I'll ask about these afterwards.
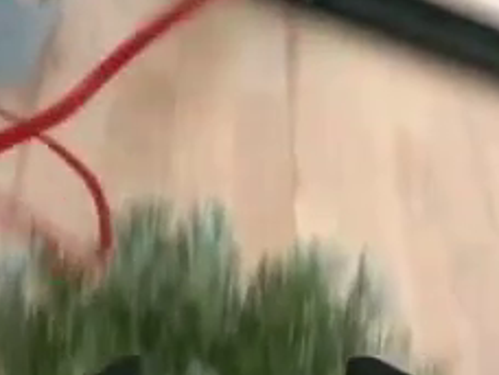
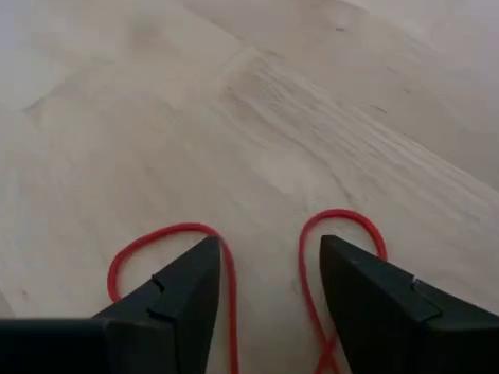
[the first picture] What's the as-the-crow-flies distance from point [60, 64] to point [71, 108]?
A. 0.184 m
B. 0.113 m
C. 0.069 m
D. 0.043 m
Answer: D
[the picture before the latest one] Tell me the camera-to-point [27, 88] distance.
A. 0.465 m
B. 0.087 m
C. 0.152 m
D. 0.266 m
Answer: A
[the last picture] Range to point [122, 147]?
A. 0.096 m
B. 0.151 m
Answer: A
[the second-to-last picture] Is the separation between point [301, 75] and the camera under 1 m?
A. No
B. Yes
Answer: B
